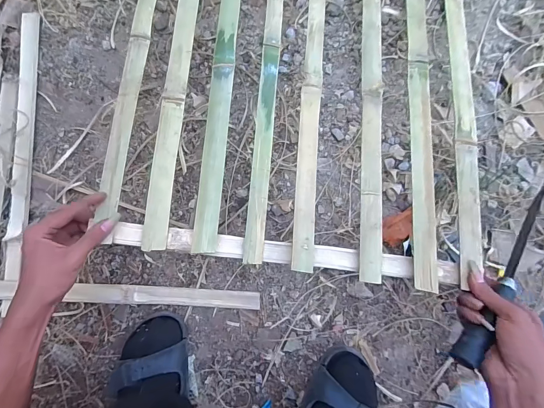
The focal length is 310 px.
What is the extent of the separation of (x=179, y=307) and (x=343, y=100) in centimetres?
42.2

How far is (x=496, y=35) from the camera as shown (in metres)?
0.522

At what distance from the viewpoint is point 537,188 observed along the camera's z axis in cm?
51.3

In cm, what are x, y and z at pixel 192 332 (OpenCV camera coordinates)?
(-12.8, 20.0, 49.4)

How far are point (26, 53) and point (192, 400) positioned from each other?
0.615 metres

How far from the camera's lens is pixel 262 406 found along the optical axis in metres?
0.496

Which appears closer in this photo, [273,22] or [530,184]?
[273,22]

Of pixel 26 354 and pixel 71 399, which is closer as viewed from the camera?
pixel 26 354

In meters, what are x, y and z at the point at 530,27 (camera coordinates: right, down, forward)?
(0.395, -0.275, 0.516)

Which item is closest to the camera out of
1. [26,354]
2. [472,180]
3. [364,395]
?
[26,354]

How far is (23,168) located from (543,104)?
0.814 m

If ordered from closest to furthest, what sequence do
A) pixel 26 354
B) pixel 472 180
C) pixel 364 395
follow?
pixel 26 354
pixel 472 180
pixel 364 395

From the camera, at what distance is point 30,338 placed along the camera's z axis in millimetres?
318

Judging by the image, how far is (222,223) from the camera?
0.495m

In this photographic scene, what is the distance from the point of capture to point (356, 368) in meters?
0.482

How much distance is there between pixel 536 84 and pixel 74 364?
2.687ft

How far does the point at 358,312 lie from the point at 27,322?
1.434ft

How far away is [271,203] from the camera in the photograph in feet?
1.654

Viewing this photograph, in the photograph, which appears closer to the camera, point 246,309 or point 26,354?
point 26,354

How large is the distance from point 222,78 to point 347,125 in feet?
0.705

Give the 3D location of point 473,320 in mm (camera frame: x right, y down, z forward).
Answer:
(223, 129, 388)

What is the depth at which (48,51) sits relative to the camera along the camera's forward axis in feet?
1.581

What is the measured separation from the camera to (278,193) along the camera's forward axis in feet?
1.657
